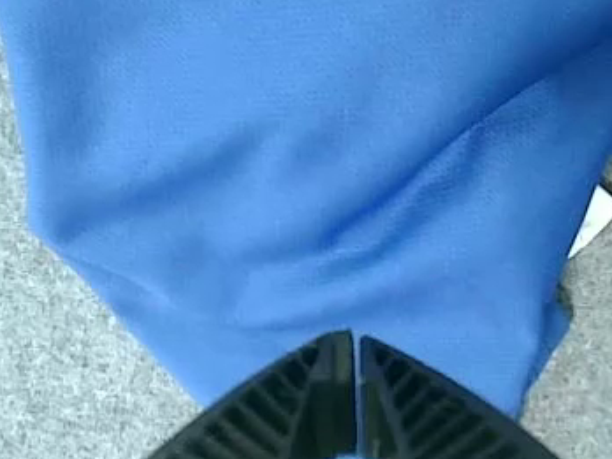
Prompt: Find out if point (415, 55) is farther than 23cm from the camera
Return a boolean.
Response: false

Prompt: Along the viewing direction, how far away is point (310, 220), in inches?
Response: 8.3in

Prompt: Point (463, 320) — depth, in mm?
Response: 214mm

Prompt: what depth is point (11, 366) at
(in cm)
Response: 29.7cm

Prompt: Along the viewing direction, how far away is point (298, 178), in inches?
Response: 8.0in

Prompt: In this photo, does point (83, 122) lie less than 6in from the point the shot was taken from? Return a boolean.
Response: false

